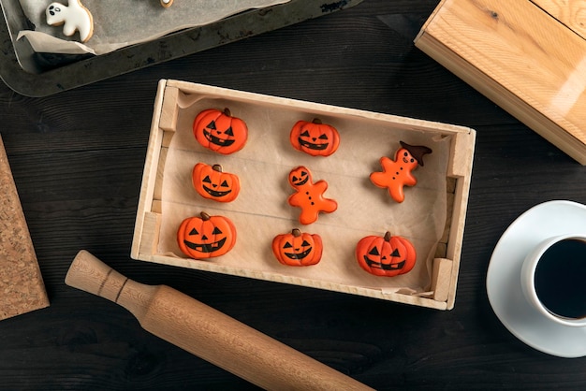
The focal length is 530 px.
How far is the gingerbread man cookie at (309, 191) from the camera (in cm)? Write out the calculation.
Opposite edges: (291, 170), (317, 219)
True size: about 7.5 cm
Size in the image = sqrt((317 - 291)^2 + (219 - 170)^2) = 55 px
Distance from the camera = focal length * true size / size in the image = 530 * 7.5 / 55 = 72.3 cm
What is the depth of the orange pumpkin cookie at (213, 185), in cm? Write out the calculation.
Opposite edges: (192, 182), (239, 182)
True size: about 6.3 cm
Size in the image = 239 - 192 = 47 px
Distance from the camera = focal length * true size / size in the image = 530 * 6.3 / 47 = 71.0 cm
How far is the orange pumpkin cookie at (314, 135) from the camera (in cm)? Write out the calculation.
Opposite edges: (289, 137), (340, 137)
True size: about 6.7 cm
Size in the image = 340 - 289 = 51 px
Distance from the camera = focal length * true size / size in the image = 530 * 6.7 / 51 = 69.6 cm
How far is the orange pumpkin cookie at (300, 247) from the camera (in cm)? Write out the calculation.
Opposite edges: (271, 247), (323, 247)
True size: about 6.7 cm
Size in the image = 323 - 271 = 52 px
Distance from the camera = focal length * true size / size in the image = 530 * 6.7 / 52 = 68.3 cm
